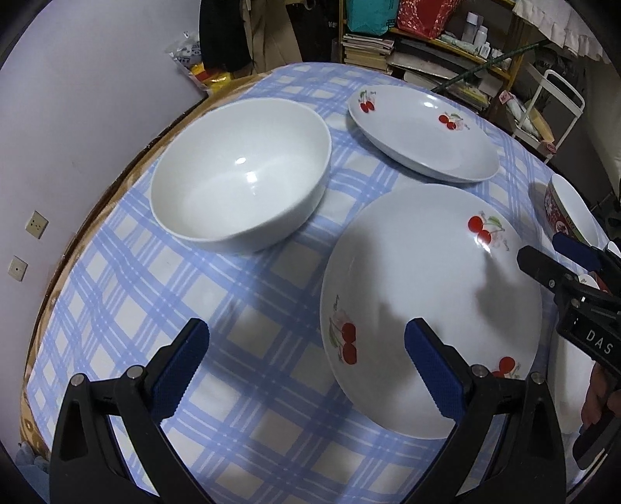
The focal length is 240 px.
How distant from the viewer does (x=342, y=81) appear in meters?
0.292

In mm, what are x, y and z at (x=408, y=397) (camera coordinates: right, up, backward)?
(68, -98, -129)

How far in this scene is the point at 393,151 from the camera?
0.186m

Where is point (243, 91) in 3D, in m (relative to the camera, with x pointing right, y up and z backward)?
(-0.106, 0.269, -0.324)

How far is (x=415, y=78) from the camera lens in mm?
686

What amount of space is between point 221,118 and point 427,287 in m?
0.219

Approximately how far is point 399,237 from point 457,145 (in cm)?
18.1

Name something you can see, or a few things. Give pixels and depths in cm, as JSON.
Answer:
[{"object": "checked tablecloth", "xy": [155, 279], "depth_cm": 17.4}, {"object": "plain white bowl", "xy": [241, 171], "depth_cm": 20.9}]

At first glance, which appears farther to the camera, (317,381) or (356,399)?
(317,381)

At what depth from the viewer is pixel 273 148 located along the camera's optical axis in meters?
0.196

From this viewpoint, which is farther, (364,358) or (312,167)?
(312,167)

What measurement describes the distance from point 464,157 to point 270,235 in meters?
0.252

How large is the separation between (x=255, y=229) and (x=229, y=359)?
9.5 cm

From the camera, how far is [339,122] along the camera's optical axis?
0.242 meters

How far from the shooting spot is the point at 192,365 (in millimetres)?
84

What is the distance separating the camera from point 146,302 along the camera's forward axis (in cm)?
16.5

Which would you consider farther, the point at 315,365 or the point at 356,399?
the point at 315,365

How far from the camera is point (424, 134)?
0.796 feet
